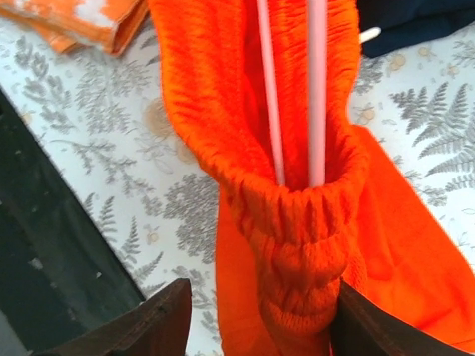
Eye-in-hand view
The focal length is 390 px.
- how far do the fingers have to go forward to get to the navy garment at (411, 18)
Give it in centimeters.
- 28.5 cm or so.
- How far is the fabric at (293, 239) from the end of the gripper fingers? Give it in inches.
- 1.8 in away.
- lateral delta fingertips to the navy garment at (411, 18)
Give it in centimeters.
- About 13.2 cm to the right, I think.
